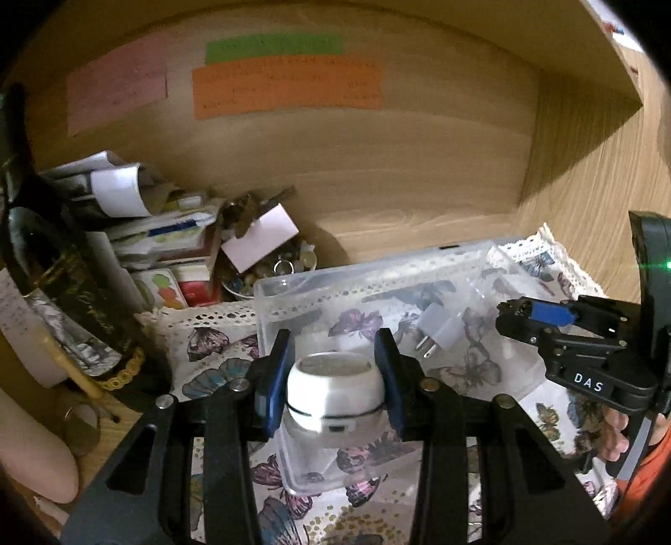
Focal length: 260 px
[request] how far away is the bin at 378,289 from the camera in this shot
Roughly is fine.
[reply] 30 cm
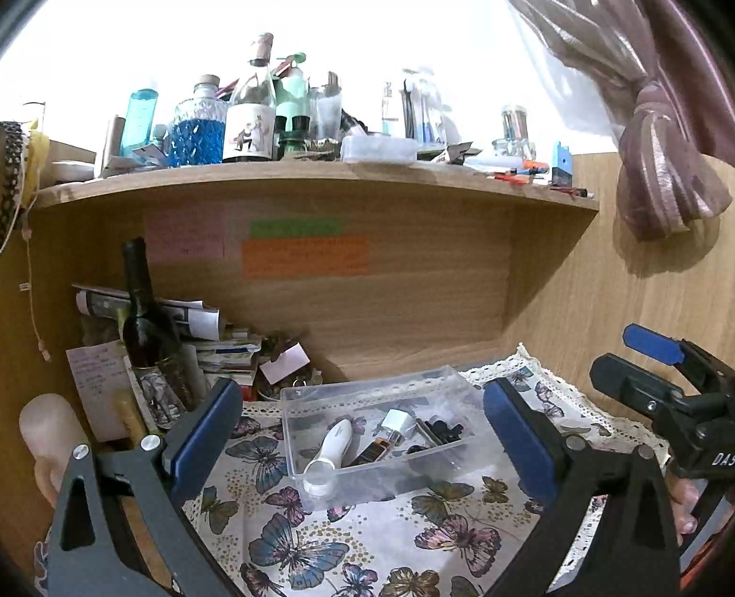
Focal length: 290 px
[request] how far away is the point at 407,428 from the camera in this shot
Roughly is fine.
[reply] 37 cm
